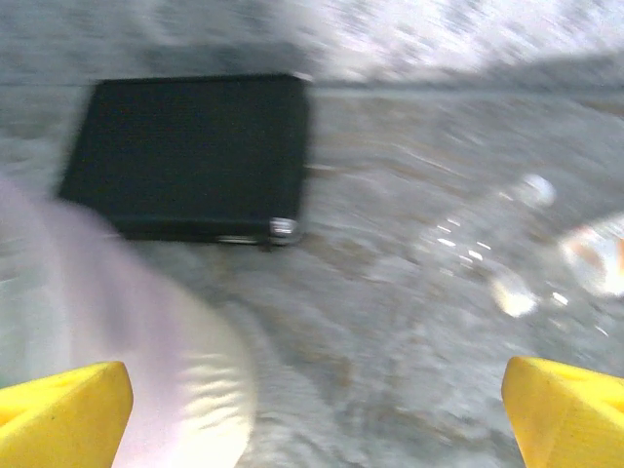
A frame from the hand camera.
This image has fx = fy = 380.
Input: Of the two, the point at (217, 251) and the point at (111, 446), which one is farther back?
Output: The point at (217, 251).
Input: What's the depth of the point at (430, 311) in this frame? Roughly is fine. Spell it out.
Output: Four hundred three millimetres.
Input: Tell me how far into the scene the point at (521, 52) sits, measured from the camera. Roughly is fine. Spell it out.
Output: Four hundred thirty-seven millimetres.
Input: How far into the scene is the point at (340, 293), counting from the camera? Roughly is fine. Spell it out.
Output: Four hundred twenty-three millimetres.
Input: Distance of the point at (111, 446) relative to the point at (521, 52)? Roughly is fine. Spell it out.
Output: Five hundred twenty-two millimetres.
